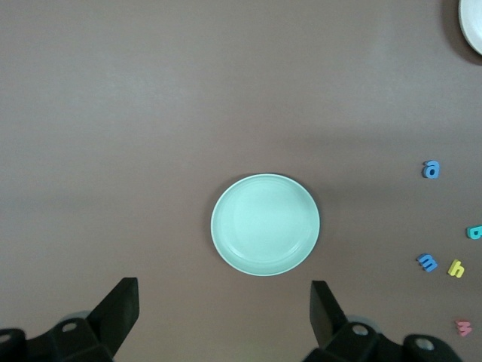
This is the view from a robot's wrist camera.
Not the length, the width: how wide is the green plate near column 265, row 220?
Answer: Around 0.199m.
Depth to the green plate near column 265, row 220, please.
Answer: Around 0.556m.
